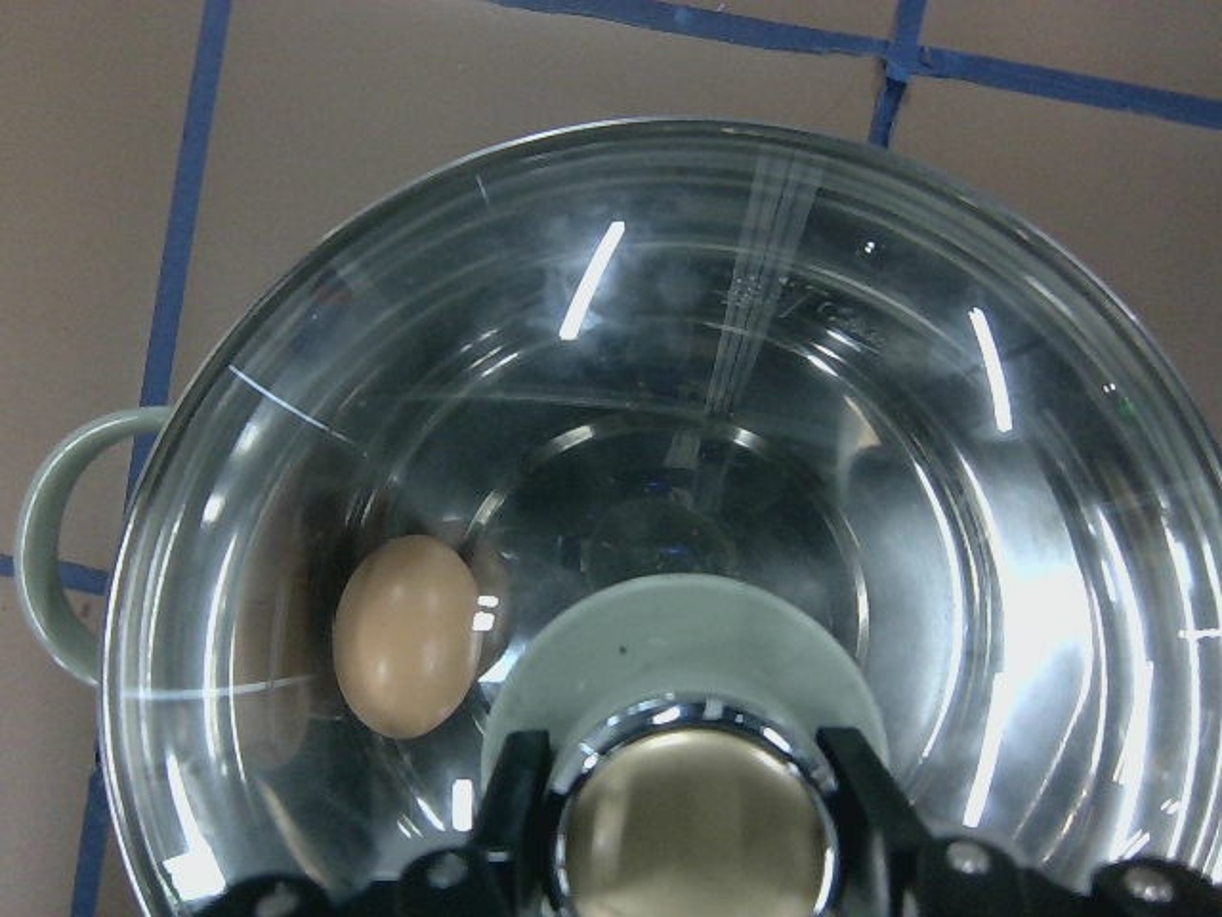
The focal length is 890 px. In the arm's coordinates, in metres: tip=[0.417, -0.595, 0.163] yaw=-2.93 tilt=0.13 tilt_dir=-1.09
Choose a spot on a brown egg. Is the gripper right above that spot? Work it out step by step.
Brown egg: at (405, 639)
Going straight down, the gripper lands at: (680, 778)
Offset right in the image: about -0.074 m
Offset up in the image: about 0.010 m
Image right, in the arm's axes = (cos(yaw), sin(yaw)) = (cos(-2.93), sin(-2.93)) = (-0.978, -0.210)
Image up, in the arm's axes = (-sin(yaw), cos(yaw)) = (0.210, -0.978)
Move = offset right * image right + offset up * image up = -0.074 * (-0.978, -0.210) + 0.010 * (0.210, -0.978) = (0.074, 0.006) m
Target = tip + move = (0.417, -0.595) + (0.074, 0.006) = (0.491, -0.589) m
Length of the move = sqrt(0.074^2 + 0.006^2) = 0.074 m
Lined up (within 0.02 m)? 0.074 >= 0.02, so no
